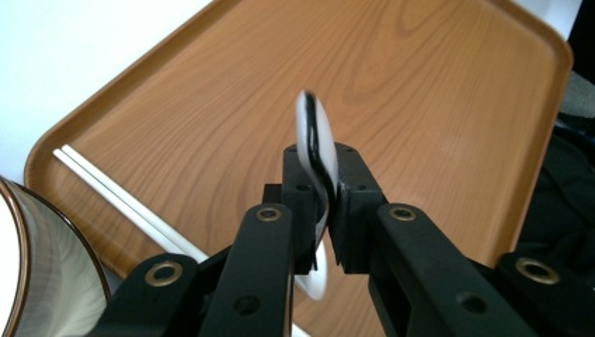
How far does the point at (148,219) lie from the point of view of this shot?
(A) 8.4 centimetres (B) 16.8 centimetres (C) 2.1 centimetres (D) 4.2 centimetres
B

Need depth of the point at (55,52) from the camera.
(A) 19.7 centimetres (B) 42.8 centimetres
A

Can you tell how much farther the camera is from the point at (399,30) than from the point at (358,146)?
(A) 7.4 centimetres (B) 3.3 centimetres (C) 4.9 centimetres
C

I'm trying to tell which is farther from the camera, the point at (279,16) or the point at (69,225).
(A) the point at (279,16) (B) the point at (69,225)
A

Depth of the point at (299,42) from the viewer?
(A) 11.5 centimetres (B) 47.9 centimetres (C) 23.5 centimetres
C

